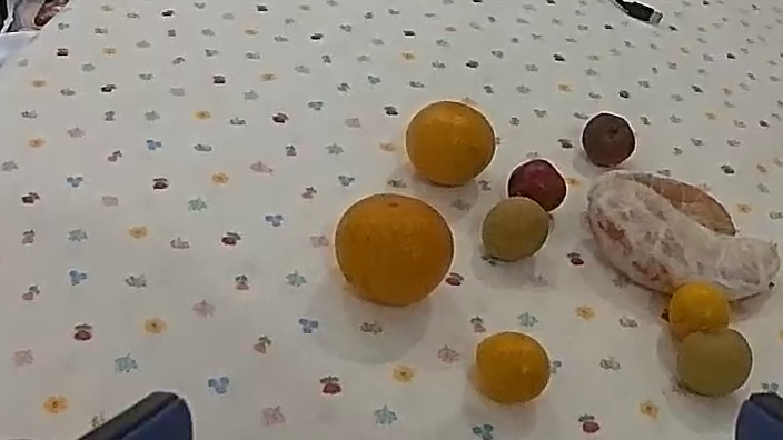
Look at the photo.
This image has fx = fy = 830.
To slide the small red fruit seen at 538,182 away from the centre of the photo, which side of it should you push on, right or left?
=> Left
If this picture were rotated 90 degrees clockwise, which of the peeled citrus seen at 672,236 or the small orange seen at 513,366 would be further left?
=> The small orange
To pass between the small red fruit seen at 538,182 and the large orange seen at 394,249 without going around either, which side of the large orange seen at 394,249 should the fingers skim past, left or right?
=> Right
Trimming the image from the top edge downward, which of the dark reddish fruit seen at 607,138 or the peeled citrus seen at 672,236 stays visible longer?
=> The peeled citrus
